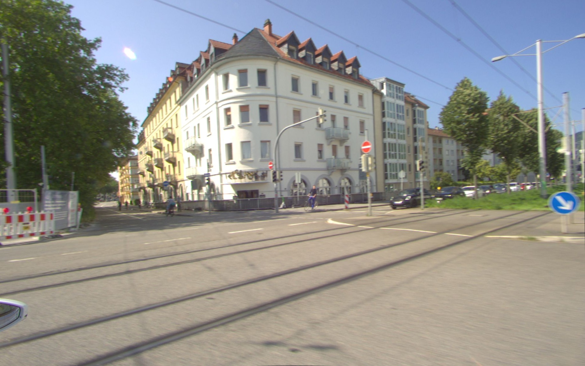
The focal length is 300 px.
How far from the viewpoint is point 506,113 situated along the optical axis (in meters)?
31.1

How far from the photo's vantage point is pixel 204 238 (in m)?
9.85

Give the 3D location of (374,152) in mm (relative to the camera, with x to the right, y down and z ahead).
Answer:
(11067, -4773, 40569)

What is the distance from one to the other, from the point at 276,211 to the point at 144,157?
6058 cm

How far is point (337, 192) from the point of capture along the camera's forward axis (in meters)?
35.6

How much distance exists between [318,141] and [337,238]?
25665 mm

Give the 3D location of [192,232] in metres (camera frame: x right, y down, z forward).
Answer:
(-3.89, 1.64, 11.52)

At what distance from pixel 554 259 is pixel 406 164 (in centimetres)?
4246

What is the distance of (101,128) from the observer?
22.7 m

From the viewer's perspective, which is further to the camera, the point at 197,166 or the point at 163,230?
the point at 197,166

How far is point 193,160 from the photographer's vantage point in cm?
3867

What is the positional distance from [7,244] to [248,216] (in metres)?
12.2

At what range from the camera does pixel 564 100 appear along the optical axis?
391 inches

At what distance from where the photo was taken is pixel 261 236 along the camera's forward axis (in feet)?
31.2

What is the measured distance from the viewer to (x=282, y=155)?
3008 centimetres

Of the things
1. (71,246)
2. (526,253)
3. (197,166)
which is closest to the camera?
(526,253)

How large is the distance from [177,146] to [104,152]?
85.5 feet

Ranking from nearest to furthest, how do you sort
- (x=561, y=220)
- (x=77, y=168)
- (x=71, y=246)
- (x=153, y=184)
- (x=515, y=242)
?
(x=515, y=242), (x=71, y=246), (x=561, y=220), (x=77, y=168), (x=153, y=184)

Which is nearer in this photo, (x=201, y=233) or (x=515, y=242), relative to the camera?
(x=515, y=242)

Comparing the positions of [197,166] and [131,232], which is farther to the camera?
[197,166]

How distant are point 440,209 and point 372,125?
23.9m

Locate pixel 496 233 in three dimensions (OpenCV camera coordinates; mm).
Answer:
(5967, 1264, 8755)

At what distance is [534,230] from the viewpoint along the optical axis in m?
8.75
